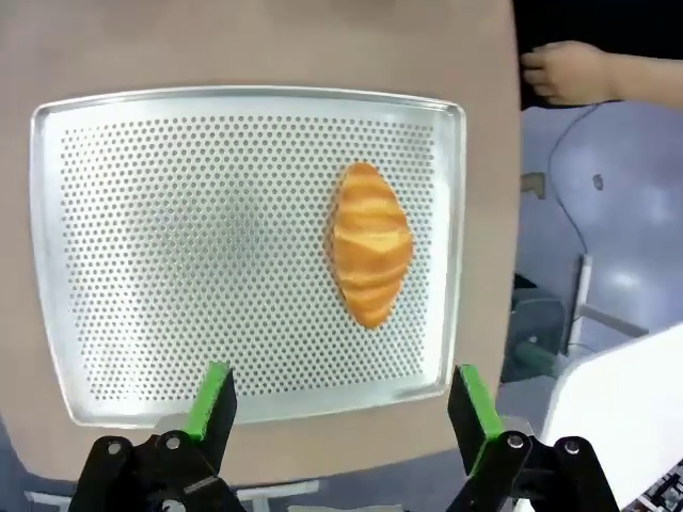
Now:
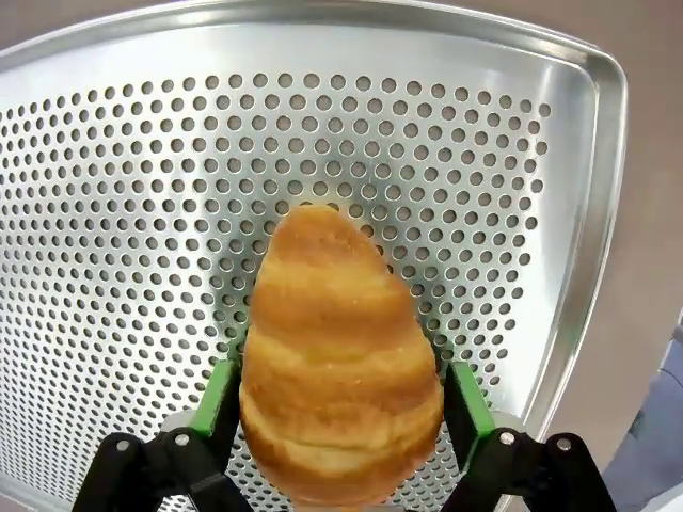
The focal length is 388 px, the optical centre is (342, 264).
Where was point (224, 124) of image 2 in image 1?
[320, 136]
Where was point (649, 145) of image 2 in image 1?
[479, 137]
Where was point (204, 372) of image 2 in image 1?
[303, 247]
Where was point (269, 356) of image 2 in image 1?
[353, 209]
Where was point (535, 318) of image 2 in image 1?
[440, 211]
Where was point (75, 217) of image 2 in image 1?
[245, 172]
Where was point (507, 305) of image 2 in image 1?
[427, 206]
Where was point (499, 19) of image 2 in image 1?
[414, 98]
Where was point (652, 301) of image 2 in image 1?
[497, 206]
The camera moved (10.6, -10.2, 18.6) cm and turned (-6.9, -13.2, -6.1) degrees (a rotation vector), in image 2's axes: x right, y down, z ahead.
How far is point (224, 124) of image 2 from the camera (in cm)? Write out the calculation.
In image 1: (320, 136)
Lens distortion: too large to triangulate
Depth by eye ≈ 11.7 cm
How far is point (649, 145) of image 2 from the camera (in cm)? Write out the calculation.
In image 1: (479, 137)
Lens distortion: too large to triangulate
Depth by eye ≈ 12.0 cm
